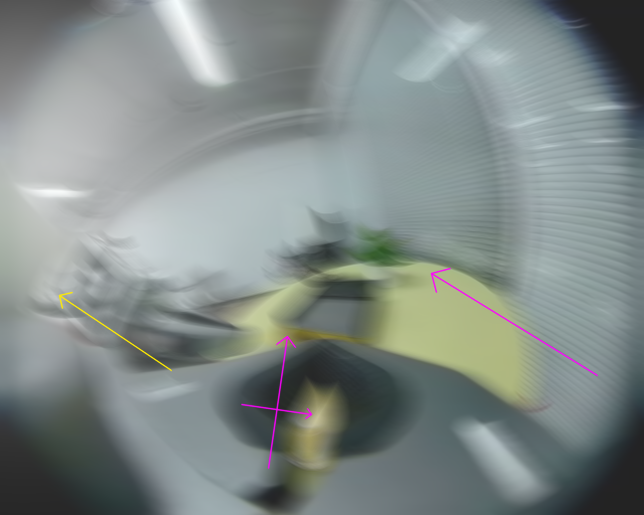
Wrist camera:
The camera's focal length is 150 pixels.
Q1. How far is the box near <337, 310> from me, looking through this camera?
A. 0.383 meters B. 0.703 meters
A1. A

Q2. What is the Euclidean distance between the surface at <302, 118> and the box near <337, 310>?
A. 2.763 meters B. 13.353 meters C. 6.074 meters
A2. A

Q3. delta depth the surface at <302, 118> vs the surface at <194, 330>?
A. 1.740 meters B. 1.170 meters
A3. A

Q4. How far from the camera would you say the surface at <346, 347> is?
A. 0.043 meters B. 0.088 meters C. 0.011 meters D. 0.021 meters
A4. B

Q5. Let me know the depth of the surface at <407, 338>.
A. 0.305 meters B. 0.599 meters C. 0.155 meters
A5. A

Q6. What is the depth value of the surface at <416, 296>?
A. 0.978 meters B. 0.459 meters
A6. B

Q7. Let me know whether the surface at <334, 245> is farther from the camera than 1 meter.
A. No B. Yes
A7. B

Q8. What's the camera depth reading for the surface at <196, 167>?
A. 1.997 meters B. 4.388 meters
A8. A

